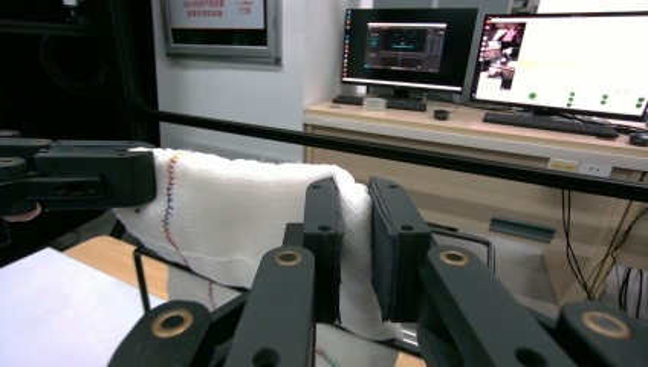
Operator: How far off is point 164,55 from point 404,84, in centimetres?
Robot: 118.3
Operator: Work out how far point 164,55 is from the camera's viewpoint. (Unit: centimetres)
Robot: 160.9
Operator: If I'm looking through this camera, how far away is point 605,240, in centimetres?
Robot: 113.4
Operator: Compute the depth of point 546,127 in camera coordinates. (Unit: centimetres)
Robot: 122.9
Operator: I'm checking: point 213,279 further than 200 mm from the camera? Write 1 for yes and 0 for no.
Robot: 0
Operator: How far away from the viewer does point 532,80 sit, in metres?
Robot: 1.345
